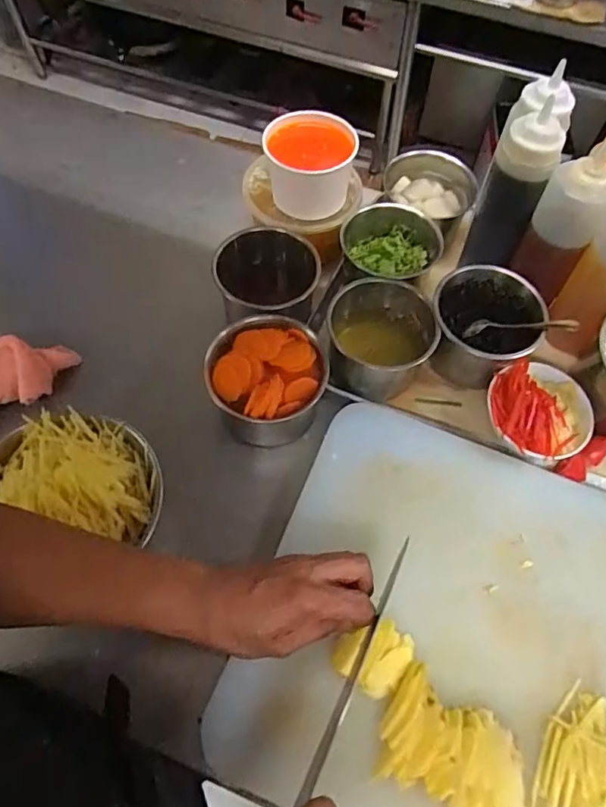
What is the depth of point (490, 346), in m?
0.57
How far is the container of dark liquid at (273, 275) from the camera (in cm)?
65.1
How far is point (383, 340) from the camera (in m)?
0.56
